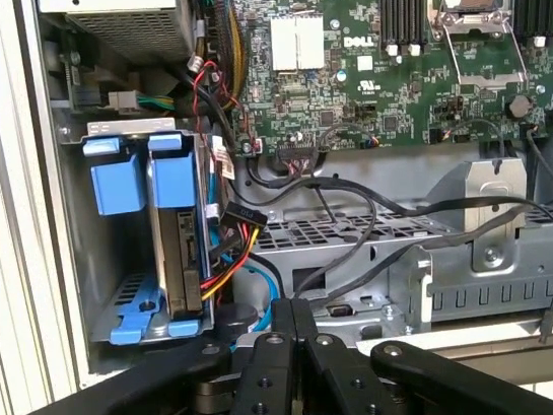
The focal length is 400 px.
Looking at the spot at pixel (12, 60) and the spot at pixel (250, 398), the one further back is the spot at pixel (12, 60).
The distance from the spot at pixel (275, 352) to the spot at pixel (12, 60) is 36.2cm.
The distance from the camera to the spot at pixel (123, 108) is 25.4cm.
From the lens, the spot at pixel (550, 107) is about 38.4cm away.
